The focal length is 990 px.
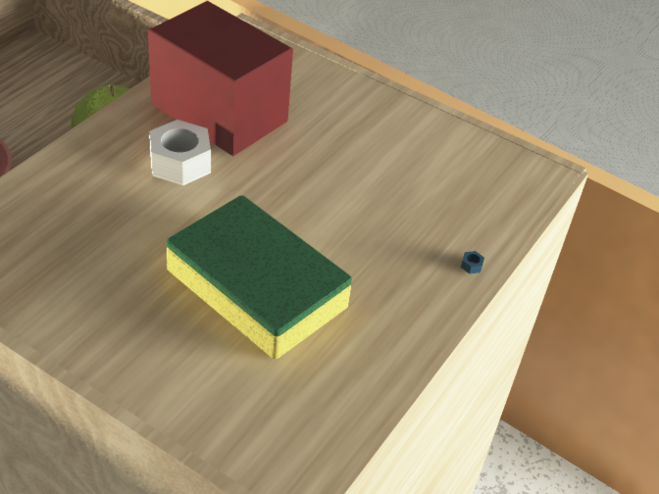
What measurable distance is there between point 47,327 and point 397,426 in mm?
204

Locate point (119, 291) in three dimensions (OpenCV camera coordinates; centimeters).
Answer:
(-12.4, 2.6, 58.3)

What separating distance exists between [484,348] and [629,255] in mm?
338

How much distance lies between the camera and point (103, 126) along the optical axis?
2.259 ft

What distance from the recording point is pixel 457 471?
0.828 metres

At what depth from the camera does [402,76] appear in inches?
39.81

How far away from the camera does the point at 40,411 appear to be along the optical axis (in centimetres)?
57.2

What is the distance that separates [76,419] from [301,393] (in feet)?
0.412

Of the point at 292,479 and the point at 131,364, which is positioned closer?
the point at 292,479

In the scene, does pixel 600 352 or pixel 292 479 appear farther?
pixel 600 352

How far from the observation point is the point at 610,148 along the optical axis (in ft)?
9.379

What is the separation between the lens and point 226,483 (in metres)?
0.499

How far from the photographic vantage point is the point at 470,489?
96.5 cm

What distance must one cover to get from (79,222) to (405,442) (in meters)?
0.242

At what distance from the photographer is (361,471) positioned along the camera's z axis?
51.1cm

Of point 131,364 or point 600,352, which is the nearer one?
point 131,364

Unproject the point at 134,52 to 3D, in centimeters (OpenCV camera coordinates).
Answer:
(-17.2, -17.2, 87.6)

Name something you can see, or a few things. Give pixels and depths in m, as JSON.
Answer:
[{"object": "block", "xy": [220, 75], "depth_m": 0.641}, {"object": "sponge", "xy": [258, 274], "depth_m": 0.567}, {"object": "nut", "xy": [475, 259], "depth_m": 0.625}]
